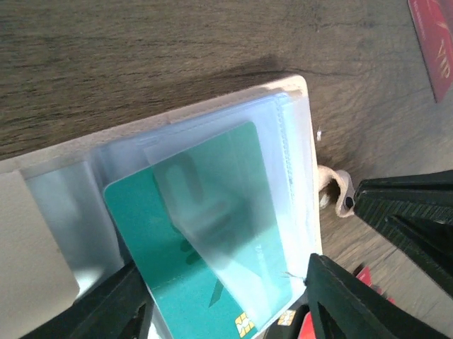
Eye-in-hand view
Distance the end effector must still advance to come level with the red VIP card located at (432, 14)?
Approximately 13.4 centimeters.
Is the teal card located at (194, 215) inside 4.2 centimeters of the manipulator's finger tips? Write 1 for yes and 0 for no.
1
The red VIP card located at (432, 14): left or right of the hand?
Hmm, right.
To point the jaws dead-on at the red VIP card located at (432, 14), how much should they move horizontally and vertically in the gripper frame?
You'd move 13.1 centimeters right and 8.9 centimeters up.
